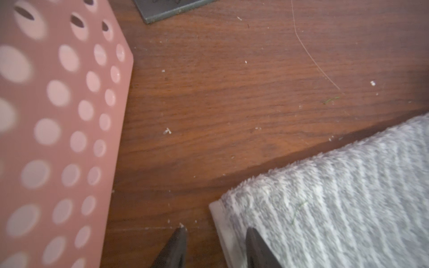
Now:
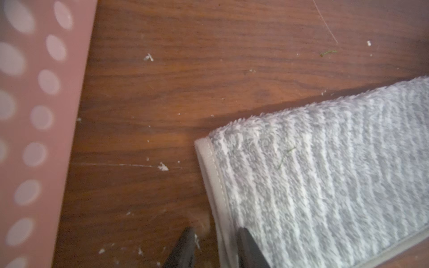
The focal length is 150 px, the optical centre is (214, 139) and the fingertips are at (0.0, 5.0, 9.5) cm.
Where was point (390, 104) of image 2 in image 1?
[406, 144]
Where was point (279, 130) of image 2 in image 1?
[289, 186]
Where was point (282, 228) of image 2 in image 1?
out of view
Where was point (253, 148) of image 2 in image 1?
[264, 205]
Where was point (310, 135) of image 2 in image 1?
[321, 187]
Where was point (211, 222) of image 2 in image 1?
out of view
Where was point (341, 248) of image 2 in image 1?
out of view
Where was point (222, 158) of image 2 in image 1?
[235, 220]
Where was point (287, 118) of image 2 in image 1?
[294, 174]
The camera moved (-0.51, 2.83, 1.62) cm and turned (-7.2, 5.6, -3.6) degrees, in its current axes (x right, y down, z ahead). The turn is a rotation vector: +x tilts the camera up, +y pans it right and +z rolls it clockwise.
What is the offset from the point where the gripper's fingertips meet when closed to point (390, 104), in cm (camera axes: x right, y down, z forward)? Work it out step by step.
In image 1: (406, 144)
Lens distortion: small
Without the rotation = (406, 144) rotated by (7.2, -5.6, 3.6) degrees = (371, 136)
Disparity in y = 136 - 104 = 32 px
Pixels from centre = 136 - 139 = -3 px
Depth = (focal length * move down - pixels from centre * move ahead) / disparity = (150 * 2.83 - (-3) * 1.62) / 32 = (424.5 - (-4.86)) / 32 = 429.36 / 32 = 13.4 cm
Right of the camera = (x - centre x) * depth / focal length = (390 - 214) * 13.4 / 150 = 15.7 cm
Down from the camera = (y - centre y) * depth / focal length = (104 - 139) * 13.4 / 150 = -3.1 cm
Offset = (right, down, depth) - fingertips = (15.7, -3.1, 13.4) - (0.0, 5.0, 9.5) = (15.7, -8.1, 3.9) cm
Would the fingertips close on that exact spot? no
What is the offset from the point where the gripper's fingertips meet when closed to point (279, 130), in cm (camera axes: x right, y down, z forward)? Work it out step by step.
In image 1: (289, 186)
Lens distortion: small, but non-square pixels can throw off triangulation
Depth by eye ≈ 10.6 cm
Right of the camera = (x - centre x) * depth / focal length = (279 - 214) * 10.6 / 150 = 4.6 cm
Down from the camera = (y - centre y) * depth / focal length = (130 - 139) * 10.6 / 150 = -0.6 cm
Offset = (right, down, depth) - fingertips = (4.6, -0.6, 10.6) - (0.0, 5.0, 9.5) = (4.6, -5.6, 1.1) cm
Would the fingertips close on that exact spot? no
